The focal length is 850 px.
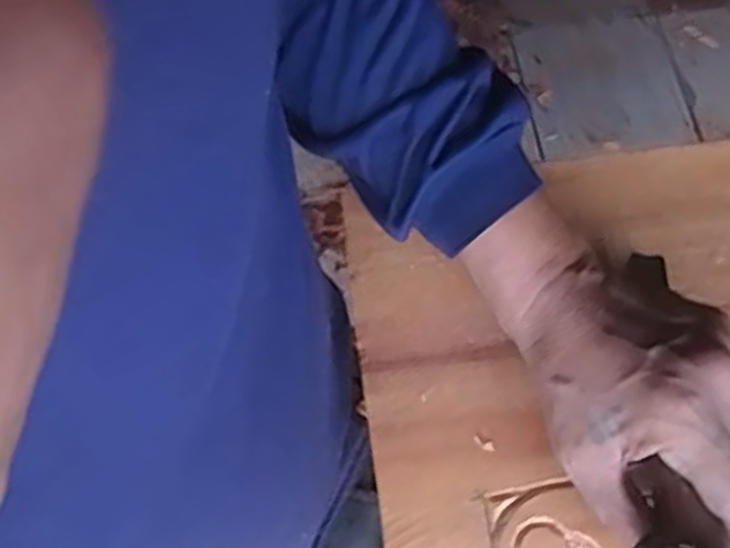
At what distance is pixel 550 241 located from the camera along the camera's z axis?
39.4cm

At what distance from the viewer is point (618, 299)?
0.376 meters

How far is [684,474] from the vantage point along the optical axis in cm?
33.3

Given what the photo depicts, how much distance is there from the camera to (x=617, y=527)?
1.157 feet

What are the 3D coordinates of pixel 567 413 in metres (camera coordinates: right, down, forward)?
(0.090, 0.061, 0.363)

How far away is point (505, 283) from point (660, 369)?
0.281ft

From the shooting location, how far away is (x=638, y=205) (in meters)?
0.454

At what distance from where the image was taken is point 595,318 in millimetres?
369

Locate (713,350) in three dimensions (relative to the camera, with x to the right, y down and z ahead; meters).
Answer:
(0.147, 0.032, 0.342)

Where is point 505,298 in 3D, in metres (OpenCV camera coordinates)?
(0.067, 0.012, 0.396)

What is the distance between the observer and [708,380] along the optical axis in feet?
1.099

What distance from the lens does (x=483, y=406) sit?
16.09 inches

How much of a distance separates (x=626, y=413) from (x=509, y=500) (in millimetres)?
77

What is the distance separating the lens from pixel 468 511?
15.25 inches
